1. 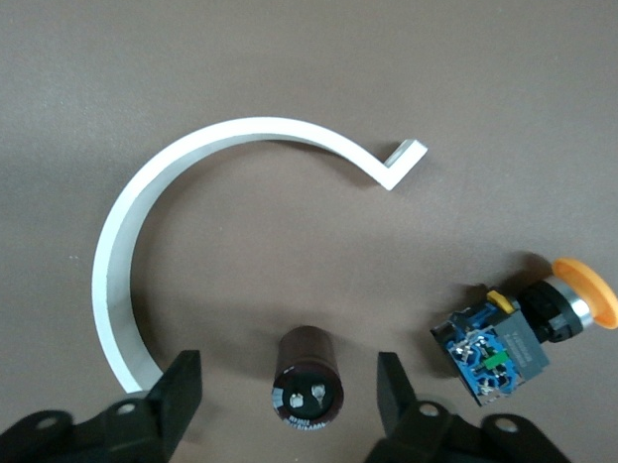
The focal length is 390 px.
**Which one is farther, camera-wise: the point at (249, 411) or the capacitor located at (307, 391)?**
the point at (249, 411)

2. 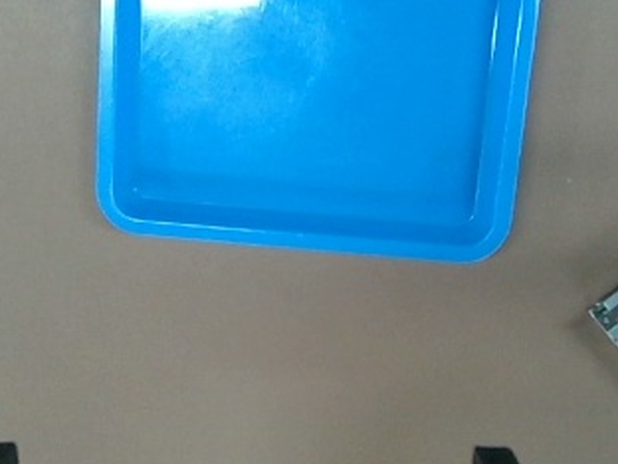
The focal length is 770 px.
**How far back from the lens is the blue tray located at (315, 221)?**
approximately 25.1 inches

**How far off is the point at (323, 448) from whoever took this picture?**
approximately 27.4 inches

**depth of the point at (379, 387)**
approximately 26.8 inches

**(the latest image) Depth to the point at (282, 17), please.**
approximately 24.0 inches

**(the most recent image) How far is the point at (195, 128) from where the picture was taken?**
approximately 24.9 inches

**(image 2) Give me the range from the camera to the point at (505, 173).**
approximately 23.8 inches

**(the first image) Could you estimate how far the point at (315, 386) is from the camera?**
approximately 5.9 inches

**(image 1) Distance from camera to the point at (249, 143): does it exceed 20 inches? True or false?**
false

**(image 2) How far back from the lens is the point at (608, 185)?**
approximately 24.9 inches

